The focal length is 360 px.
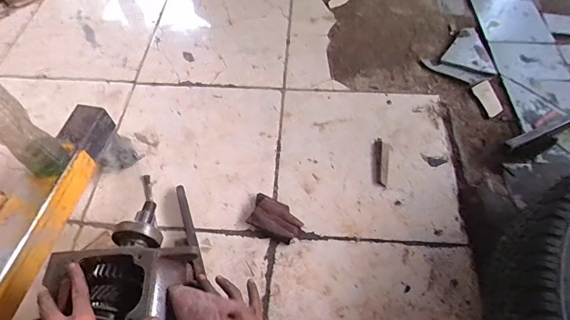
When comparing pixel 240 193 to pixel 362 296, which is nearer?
pixel 362 296

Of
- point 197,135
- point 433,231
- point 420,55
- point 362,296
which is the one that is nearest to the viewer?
point 362,296

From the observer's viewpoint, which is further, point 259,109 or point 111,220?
point 259,109

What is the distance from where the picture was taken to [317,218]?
76.0cm

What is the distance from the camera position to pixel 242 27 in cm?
108.4

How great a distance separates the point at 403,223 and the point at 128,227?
0.53 m

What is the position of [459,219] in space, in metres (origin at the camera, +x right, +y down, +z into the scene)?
(0.360, 0.123, 0.752)

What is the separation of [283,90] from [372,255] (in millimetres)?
471

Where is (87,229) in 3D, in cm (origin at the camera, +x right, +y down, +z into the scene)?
(-41.1, 14.4, 75.9)

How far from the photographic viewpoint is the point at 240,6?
3.732 ft

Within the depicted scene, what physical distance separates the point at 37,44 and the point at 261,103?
2.262 ft

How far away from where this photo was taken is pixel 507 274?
0.56 meters

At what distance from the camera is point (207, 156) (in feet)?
2.78

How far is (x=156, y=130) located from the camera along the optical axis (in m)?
0.89

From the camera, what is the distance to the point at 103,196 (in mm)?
800

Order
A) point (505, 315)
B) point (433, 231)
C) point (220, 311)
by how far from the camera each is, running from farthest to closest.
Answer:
point (433, 231)
point (505, 315)
point (220, 311)

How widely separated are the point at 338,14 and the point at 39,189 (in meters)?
0.90

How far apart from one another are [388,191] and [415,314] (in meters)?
0.25

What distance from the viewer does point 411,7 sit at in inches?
43.29

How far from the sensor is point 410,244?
737 mm

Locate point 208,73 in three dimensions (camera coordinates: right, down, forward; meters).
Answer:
(-0.207, -0.235, 0.984)

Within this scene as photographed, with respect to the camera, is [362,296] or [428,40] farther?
[428,40]

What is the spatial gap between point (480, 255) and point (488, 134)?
31.1 centimetres
